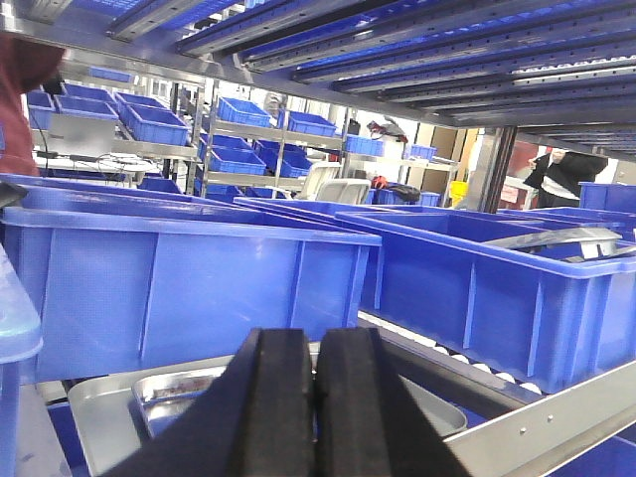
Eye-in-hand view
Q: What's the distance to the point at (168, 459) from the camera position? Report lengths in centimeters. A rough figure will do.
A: 7
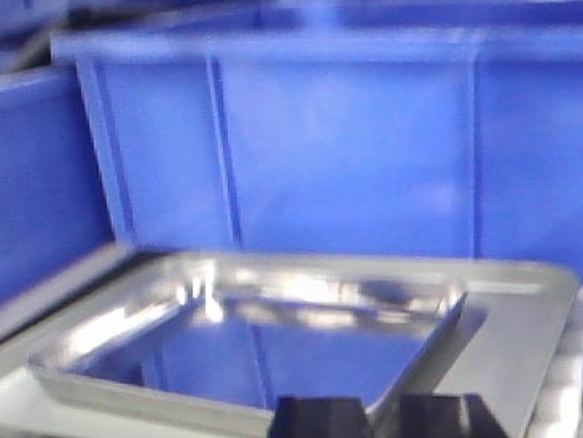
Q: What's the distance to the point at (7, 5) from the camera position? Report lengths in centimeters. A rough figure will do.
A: 86
